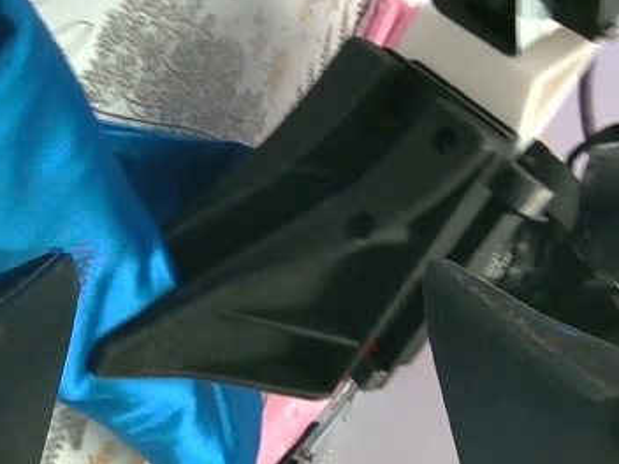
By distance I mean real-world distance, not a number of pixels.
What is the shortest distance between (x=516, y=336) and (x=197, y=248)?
0.121 meters

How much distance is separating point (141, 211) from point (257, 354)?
0.061 meters

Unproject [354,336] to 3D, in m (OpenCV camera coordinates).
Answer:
(0.013, 0.031, 0.210)

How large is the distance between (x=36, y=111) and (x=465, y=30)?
0.458 ft

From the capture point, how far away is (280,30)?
0.864ft

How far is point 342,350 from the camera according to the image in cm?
21.6

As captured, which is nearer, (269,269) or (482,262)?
(269,269)

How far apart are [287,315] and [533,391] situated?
0.371 feet

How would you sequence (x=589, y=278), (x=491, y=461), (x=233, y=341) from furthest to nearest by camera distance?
(x=589, y=278) > (x=233, y=341) > (x=491, y=461)

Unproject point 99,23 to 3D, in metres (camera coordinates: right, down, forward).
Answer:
(-0.052, -0.052, 0.164)

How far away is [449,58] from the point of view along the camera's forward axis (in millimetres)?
215

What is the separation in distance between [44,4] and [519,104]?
0.132 meters

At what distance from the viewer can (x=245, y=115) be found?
26.7 cm

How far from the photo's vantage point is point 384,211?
0.188 m

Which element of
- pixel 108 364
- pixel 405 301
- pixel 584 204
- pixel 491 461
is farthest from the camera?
pixel 584 204

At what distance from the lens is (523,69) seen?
0.202 m

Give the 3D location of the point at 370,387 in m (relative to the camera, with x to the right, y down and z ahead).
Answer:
(0.020, 0.051, 0.234)

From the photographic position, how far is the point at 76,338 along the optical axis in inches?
6.73

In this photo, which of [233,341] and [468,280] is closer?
[468,280]

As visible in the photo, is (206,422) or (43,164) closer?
(43,164)

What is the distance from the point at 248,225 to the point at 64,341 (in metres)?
0.081

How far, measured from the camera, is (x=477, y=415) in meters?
0.119

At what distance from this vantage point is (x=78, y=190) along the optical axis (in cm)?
14.1
